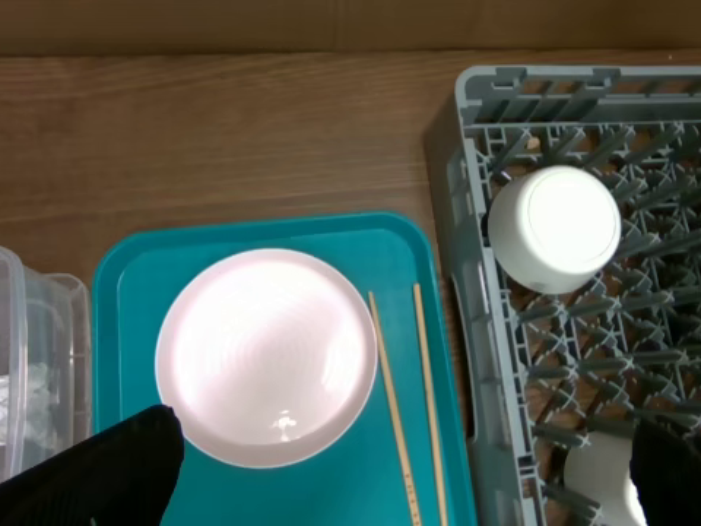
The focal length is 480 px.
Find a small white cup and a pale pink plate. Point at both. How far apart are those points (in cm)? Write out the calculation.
Small white cup: pixel (555, 218), depth ≈ 40.0 cm
Pale pink plate: pixel (266, 358), depth ≈ 42.5 cm
Gap across the image ≈ 28.0 cm
Depth gap = 42.5 - 40.0 = 2.5 cm
Total distance = √(gap across the image² + depth gap²) = √(28.0² + 2.5²) = 28.1 cm
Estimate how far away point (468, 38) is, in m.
0.522
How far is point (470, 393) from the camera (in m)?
0.448
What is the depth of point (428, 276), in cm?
45.7
